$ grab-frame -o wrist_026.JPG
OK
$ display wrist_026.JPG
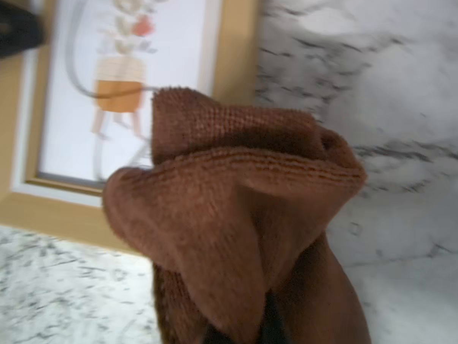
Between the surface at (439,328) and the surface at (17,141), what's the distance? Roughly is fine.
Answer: Around 23 cm, point to point.
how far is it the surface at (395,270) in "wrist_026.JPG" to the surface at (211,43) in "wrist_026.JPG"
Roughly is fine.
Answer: Roughly 14 cm.
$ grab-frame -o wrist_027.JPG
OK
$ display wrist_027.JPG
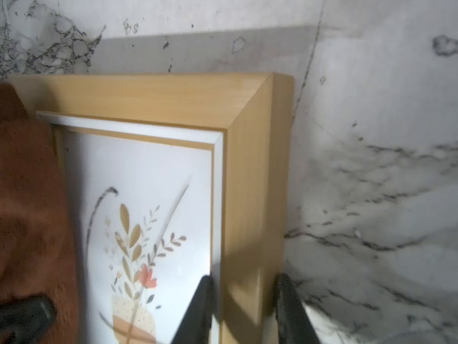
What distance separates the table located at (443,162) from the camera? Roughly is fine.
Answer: The table located at (443,162) sits about 7 cm away.
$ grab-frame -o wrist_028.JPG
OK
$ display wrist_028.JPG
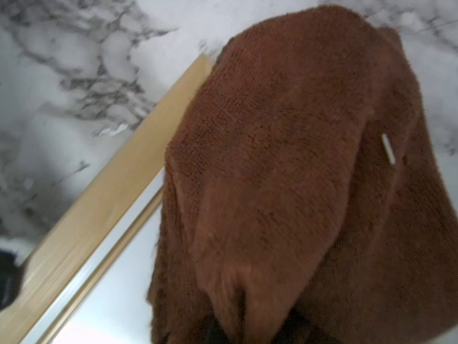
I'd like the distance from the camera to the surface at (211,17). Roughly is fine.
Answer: Around 13 cm.
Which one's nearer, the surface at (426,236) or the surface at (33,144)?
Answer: That's the surface at (426,236).
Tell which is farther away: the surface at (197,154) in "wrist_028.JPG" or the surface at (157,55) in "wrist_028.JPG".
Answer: The surface at (157,55) in "wrist_028.JPG" is more distant.
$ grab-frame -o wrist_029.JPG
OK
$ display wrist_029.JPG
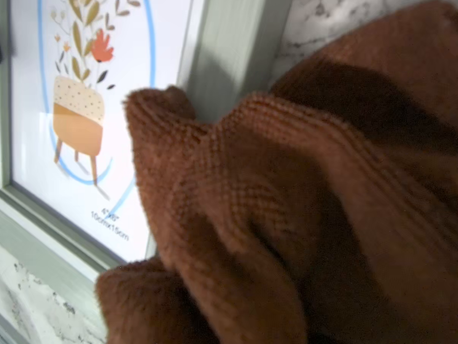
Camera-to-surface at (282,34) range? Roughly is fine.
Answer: I'd say 7 cm.
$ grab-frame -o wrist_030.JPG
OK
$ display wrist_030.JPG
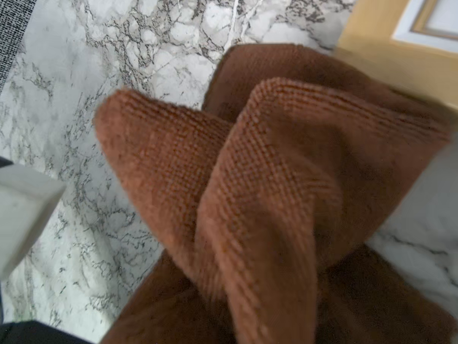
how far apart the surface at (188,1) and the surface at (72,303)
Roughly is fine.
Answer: Straight line: 23 cm.
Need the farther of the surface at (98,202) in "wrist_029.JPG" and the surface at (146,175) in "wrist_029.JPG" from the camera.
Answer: The surface at (98,202) in "wrist_029.JPG" is farther.
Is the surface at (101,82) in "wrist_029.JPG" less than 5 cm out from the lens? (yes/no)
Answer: No
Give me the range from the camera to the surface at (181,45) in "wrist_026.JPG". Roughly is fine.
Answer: The depth is 13 cm.
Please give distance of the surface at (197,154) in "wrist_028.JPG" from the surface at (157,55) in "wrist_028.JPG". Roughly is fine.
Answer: Approximately 6 cm.
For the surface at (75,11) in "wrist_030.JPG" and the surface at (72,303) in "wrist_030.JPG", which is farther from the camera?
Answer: The surface at (75,11) in "wrist_030.JPG" is more distant.
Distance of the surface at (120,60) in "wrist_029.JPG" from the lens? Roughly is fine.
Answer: Close to 10 cm.
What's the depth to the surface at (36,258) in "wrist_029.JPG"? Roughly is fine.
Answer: 16 cm or so.
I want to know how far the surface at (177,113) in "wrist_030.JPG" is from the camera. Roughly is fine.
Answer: The depth is 7 cm.
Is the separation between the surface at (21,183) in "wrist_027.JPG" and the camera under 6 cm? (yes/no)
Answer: No
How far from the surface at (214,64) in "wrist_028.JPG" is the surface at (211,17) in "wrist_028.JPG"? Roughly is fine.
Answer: About 4 cm, straight-line.
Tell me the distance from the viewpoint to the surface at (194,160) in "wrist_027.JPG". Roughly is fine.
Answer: Maybe 10 cm.
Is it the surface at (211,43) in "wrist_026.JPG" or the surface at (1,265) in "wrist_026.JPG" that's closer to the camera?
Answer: The surface at (211,43) in "wrist_026.JPG" is the nearer one.
